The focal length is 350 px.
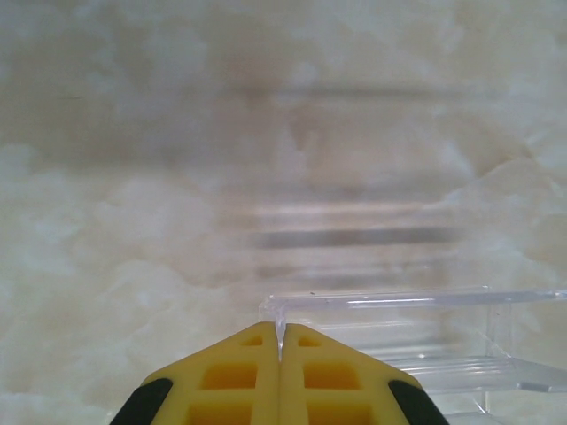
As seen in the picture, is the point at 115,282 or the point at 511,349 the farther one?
the point at 511,349

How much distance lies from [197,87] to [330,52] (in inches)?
2.56

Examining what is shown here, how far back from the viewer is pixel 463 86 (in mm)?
174

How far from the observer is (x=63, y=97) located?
0.508 ft

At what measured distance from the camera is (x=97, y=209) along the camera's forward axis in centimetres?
16.0

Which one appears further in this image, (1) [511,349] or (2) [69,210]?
(1) [511,349]

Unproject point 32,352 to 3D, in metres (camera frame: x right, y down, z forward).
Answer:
(-0.115, 0.065, 0.162)

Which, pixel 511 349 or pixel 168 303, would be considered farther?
pixel 511 349

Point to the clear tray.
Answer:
(425, 299)

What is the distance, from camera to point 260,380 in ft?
0.212

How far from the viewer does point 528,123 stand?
0.587 feet

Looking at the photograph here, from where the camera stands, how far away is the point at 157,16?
0.156 metres

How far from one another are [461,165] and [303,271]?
0.097 m

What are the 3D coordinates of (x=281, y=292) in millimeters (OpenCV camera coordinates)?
(2, 38, 172)

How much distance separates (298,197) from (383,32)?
0.296 ft

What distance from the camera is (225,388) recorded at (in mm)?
74

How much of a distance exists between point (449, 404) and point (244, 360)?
0.167m

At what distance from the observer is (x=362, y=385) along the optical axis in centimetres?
6.3
